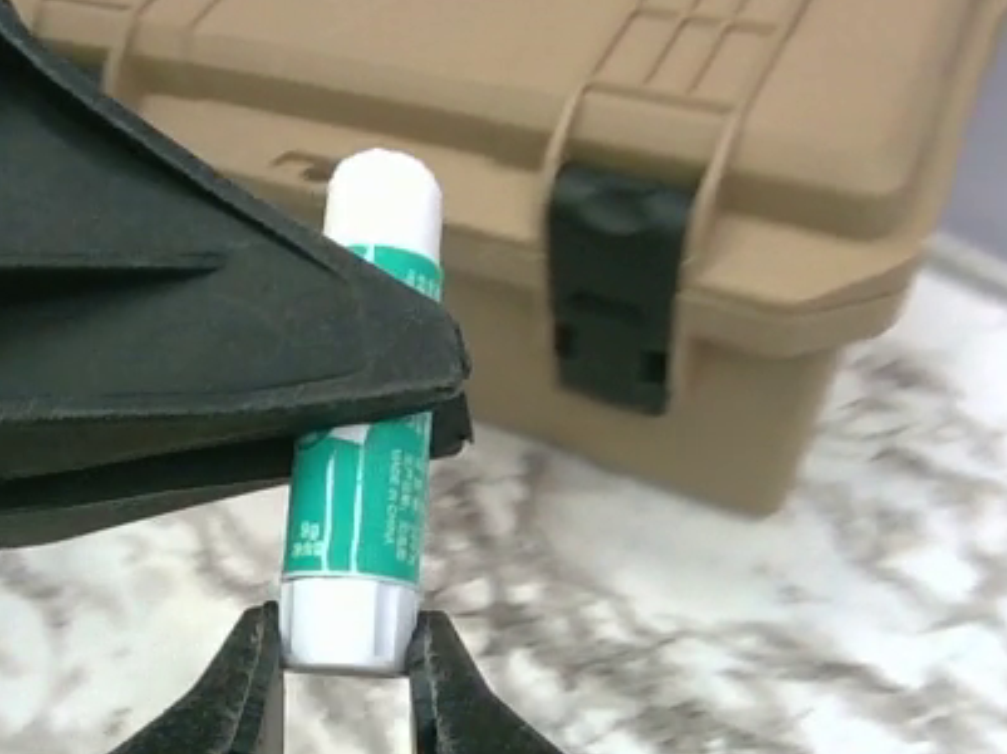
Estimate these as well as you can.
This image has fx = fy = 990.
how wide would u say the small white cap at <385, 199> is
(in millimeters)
about 17 mm
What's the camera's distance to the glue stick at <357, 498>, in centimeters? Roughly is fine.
about 13 cm
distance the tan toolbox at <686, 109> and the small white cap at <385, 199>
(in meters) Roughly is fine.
about 0.23 m
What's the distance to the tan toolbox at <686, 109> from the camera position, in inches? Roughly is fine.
about 13 in
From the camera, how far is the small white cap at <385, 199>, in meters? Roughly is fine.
about 0.14 m
